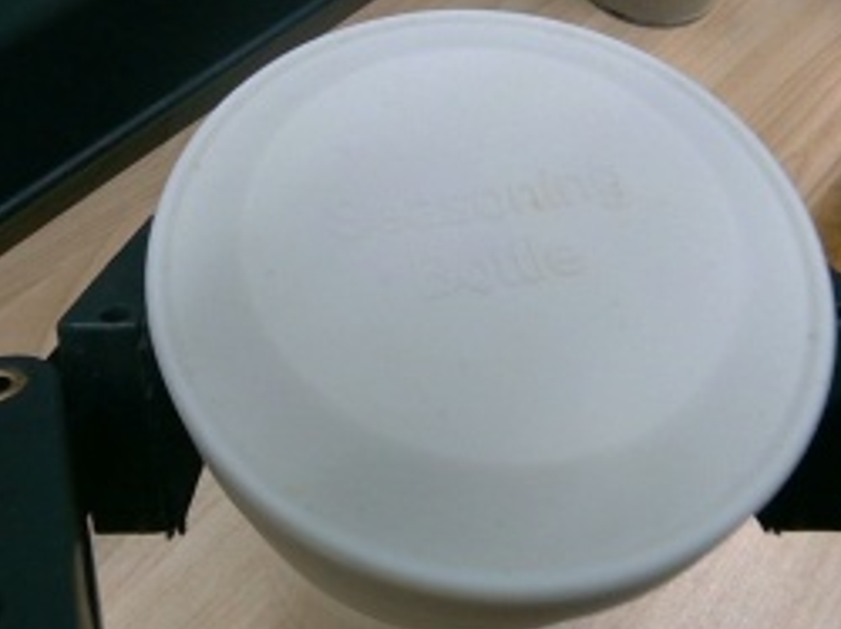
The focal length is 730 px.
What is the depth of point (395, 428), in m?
0.066
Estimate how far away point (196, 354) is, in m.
0.069
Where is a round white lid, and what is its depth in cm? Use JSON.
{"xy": [489, 284], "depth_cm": 7.4}
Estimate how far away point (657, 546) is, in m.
0.061
